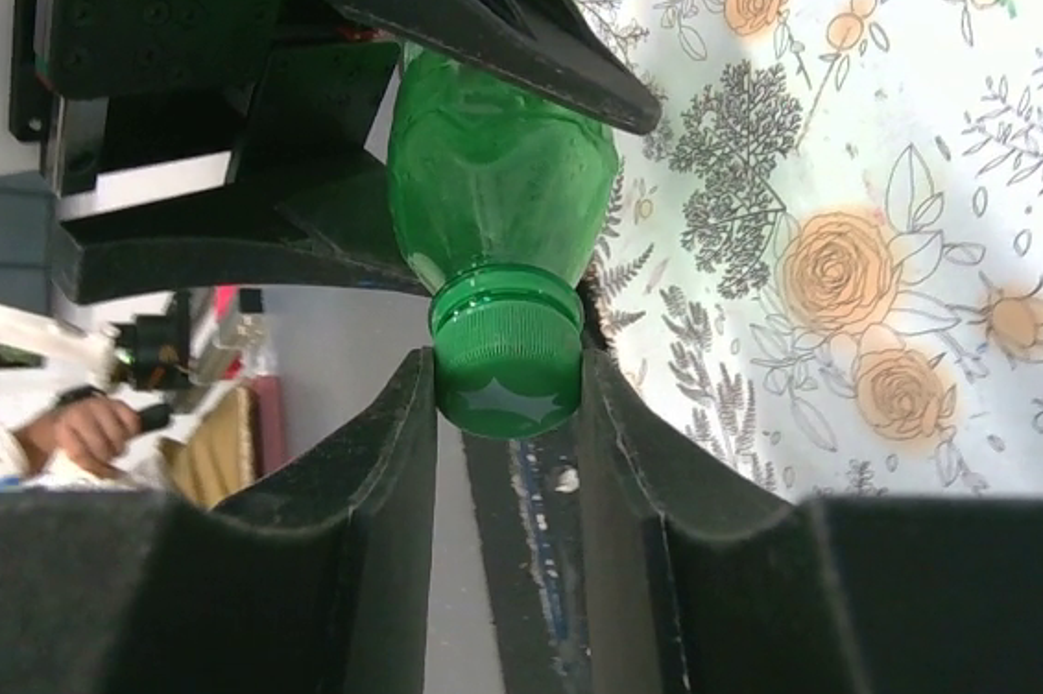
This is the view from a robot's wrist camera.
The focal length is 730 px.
**Question:** What's the minimum gripper opening that fits around the green cap at (506, 323)? No need to be exact.
**Answer:** 1 inch

**Question:** Between the green cap at (506, 323) and the bottle at (503, 176), which is at greater depth?
**Answer:** The bottle

